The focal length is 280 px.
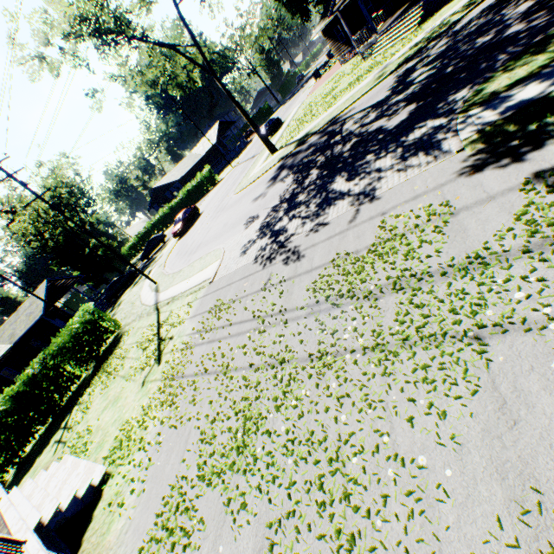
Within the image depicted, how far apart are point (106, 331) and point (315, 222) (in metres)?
16.6

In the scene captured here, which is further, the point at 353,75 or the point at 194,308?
the point at 353,75

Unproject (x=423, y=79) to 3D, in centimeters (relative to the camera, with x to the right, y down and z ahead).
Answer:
(595, -802, 1123)

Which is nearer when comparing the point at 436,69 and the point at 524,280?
the point at 524,280

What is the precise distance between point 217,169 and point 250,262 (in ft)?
173

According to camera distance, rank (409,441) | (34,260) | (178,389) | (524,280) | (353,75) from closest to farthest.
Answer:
(409,441), (524,280), (178,389), (353,75), (34,260)

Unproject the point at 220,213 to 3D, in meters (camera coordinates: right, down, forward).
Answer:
(-4.78, -5.36, 23.34)

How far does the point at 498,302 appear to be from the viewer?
3654mm

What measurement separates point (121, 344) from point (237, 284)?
10.5m

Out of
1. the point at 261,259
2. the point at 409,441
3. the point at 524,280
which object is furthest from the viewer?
the point at 261,259

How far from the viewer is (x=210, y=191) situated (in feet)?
140

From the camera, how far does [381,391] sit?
12.8 feet

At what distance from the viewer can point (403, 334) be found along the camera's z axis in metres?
4.27

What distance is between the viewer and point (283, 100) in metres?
73.8

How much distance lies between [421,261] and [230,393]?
4.85m

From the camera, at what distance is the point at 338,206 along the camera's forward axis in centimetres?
880

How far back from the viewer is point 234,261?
1226cm

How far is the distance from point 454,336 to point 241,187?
2314cm

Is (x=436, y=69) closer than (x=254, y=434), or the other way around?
(x=254, y=434)

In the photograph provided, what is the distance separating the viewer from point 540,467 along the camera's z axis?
250 centimetres

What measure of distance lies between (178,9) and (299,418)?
25.4 meters

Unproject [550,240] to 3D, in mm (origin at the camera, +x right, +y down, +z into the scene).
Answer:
(3703, -499, 3756)

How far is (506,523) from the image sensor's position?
7.97 feet
